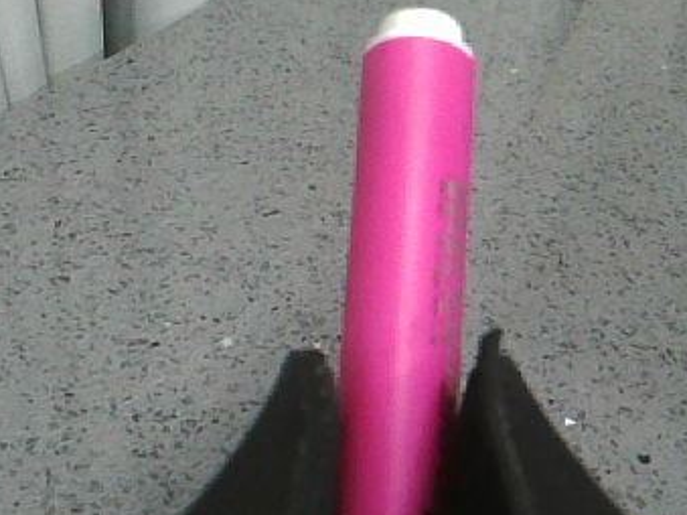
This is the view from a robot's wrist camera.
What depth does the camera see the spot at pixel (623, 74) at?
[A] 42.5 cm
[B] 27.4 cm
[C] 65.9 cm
[A]
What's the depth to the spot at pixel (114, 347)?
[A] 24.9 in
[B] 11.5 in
[B]
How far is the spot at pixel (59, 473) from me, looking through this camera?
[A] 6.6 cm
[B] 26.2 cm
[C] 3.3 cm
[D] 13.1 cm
[B]
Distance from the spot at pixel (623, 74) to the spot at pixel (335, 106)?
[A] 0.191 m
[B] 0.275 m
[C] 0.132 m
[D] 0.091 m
[C]
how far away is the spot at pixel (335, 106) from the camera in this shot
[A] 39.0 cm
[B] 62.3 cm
[A]
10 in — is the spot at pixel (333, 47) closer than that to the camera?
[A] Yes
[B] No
[B]
